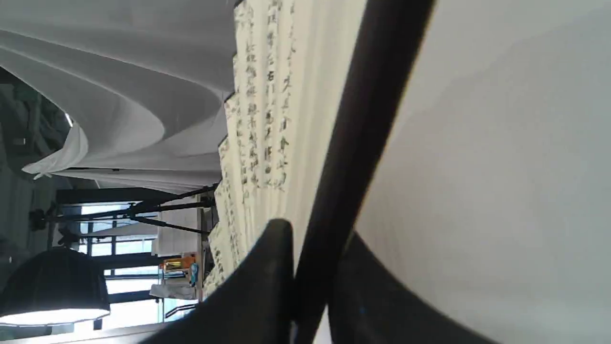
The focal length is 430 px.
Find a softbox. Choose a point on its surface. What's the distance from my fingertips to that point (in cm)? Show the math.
Where the fingertips would meet: pixel (311, 254), depth ≈ 12.1 cm
Softbox: pixel (53, 292), depth ≈ 328.6 cm
Forward = object depth − fingertip depth = 328.6 − 12.1 = 316.5 cm
Right of the fingertips ≈ -193.5 cm
Down from the fingertips ≈ 104.7 cm
Straight-line distance = √(forward² + right² + down²) = √(316.5² + (-193.5)² + 104.7²) = 385.5 cm
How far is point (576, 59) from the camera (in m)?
0.204
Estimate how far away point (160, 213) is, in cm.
257.0
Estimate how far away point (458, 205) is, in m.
0.280
